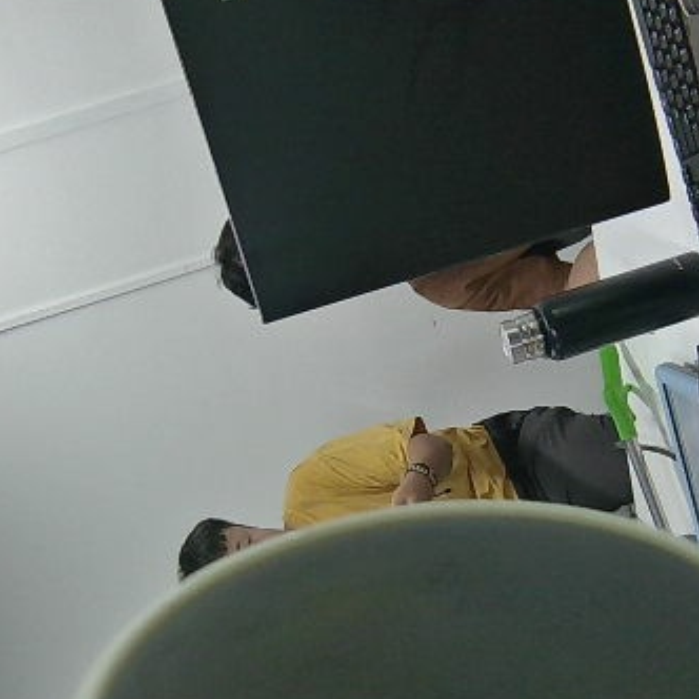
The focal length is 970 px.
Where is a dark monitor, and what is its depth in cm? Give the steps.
Pixel: (422, 104)
Opposite edges: (204, 129), (626, 3)
Apparent span = sqrt((626 - 204)**2 + (129 - 3)**2) = 440 px
Actual span ~ 31.3 cm
Distance = focal length * actual span / apparent span = 970 * 31.3 / 440 = 69.0 cm
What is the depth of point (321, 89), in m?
0.678
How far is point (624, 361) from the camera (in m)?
1.446
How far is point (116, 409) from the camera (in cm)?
269.5
